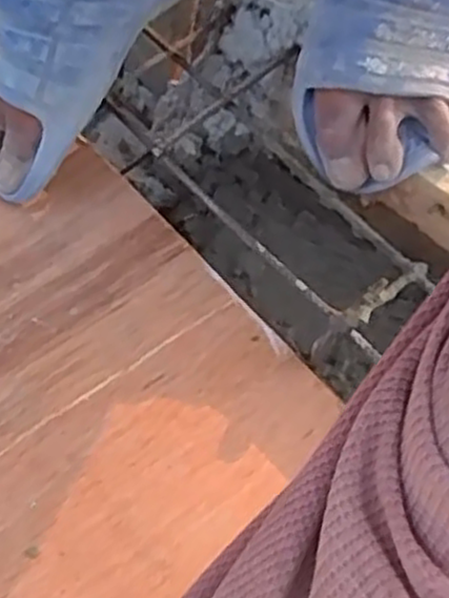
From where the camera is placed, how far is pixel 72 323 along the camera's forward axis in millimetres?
475

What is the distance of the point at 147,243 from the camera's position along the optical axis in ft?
1.668

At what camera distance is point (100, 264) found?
0.499 meters

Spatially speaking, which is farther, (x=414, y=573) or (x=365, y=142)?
(x=365, y=142)

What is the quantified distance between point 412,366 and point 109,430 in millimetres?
283

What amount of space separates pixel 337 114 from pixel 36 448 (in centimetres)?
26.7

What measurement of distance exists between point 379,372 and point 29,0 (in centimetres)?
36.0

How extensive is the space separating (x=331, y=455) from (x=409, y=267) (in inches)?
11.36

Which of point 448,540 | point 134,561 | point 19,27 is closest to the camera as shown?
point 448,540

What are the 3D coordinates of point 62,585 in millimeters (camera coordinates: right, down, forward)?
(-88, 157, 388)

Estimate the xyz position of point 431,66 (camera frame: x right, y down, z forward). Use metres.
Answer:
(0.117, -0.131, 0.472)

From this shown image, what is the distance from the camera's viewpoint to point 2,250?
49.8 cm

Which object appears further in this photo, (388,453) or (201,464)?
(201,464)

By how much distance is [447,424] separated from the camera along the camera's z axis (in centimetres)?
16.8

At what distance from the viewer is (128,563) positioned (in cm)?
39.7

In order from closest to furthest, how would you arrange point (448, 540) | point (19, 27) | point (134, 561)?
point (448, 540), point (134, 561), point (19, 27)

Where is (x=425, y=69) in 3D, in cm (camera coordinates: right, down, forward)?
(11.4, -12.9, 47.1)

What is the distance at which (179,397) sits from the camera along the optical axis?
451 mm

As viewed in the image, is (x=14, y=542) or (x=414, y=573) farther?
(x=14, y=542)

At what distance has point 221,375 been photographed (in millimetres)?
464

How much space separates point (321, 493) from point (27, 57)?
1.207 feet

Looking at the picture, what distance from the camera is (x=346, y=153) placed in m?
0.478

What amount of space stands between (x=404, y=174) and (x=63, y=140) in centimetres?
21.0
